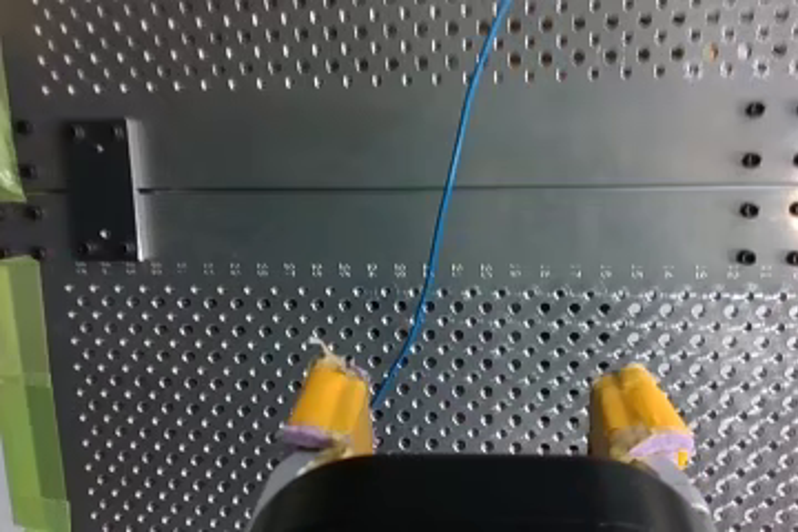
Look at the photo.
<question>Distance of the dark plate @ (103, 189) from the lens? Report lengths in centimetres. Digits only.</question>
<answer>47.4</answer>
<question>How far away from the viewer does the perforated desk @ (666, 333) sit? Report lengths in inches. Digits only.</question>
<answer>17.4</answer>
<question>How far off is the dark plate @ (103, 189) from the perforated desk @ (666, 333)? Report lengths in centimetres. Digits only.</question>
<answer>40.3</answer>
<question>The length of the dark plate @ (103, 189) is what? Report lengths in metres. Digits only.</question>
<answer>0.097</answer>
